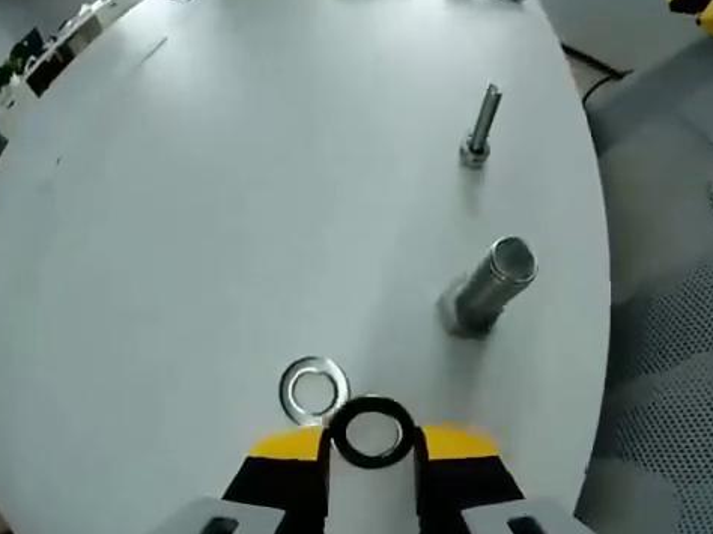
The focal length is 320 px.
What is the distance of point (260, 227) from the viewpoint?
195 millimetres

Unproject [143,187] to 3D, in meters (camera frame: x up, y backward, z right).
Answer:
(0.071, -0.223, -0.182)

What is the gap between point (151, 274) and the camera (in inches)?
7.52

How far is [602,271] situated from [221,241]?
25.4 cm

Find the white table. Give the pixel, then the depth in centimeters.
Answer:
(194, 206), 20.8 centimeters

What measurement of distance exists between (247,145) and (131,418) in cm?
21.5

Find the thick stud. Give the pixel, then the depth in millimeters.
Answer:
(486, 286), 115 millimeters

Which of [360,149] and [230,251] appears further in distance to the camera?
[360,149]

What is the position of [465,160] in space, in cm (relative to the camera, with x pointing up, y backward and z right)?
(7.3, -19.9, 7.3)

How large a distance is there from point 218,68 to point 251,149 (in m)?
0.163

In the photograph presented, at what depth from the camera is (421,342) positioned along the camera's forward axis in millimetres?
163

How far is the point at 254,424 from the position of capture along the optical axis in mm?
152

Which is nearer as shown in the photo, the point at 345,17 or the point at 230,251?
the point at 230,251

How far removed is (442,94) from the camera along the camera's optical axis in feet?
0.761

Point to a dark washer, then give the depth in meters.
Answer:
(372,432), 0.147 meters

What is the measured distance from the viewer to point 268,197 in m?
0.203

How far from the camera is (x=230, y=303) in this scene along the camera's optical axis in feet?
0.586

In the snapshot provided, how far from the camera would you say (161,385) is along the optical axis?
162 millimetres

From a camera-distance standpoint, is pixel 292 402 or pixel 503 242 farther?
pixel 292 402

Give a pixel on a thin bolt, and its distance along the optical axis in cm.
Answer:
(479,127), 16.8 cm

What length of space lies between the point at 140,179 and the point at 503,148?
29.9 cm
